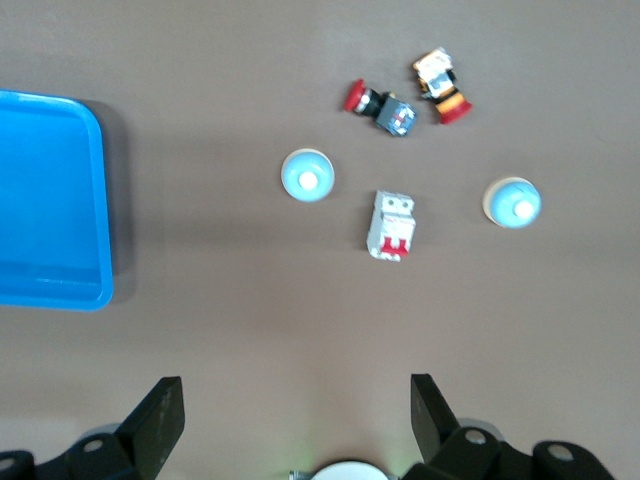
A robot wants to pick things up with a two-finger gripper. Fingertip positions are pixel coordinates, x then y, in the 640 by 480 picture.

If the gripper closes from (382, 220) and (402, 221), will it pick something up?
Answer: No

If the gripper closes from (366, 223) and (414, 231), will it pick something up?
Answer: Yes

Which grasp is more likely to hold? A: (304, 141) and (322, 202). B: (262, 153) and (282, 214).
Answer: A

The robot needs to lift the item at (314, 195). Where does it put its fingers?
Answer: [[273, 173], [341, 175]]

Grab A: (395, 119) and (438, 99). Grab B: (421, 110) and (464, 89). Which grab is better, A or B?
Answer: B

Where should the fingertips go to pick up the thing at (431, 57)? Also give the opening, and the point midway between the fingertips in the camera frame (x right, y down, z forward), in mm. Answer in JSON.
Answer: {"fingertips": [[416, 102], [457, 77]], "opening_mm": 53, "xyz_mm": [132, -174, 442]}

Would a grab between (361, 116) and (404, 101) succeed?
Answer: No

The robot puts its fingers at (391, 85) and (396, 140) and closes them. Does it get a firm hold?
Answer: Yes

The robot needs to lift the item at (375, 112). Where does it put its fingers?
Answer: [[368, 131], [392, 83]]

